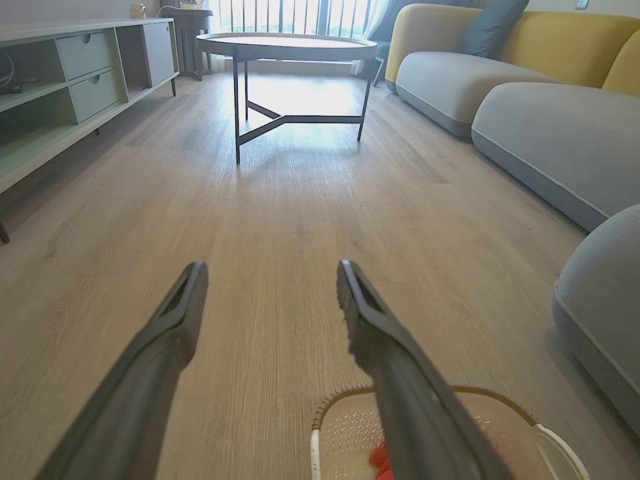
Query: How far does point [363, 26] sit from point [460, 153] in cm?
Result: ~233 cm
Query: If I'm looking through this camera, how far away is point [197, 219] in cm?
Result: ~102 cm
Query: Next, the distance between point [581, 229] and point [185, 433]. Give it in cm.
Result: ~131 cm
